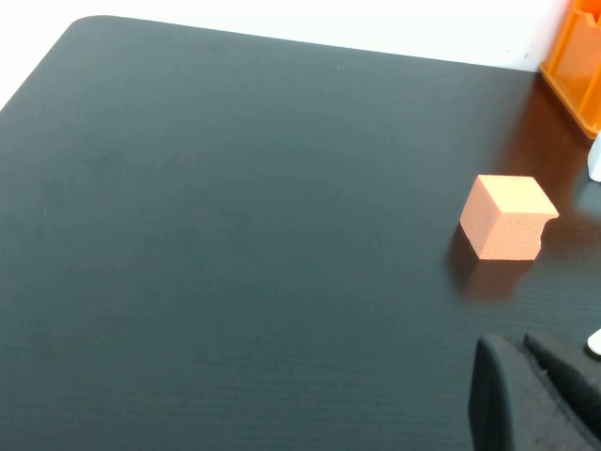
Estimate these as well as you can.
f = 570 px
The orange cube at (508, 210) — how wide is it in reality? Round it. 0.05 m.
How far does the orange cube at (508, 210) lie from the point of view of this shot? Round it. 0.32 m.
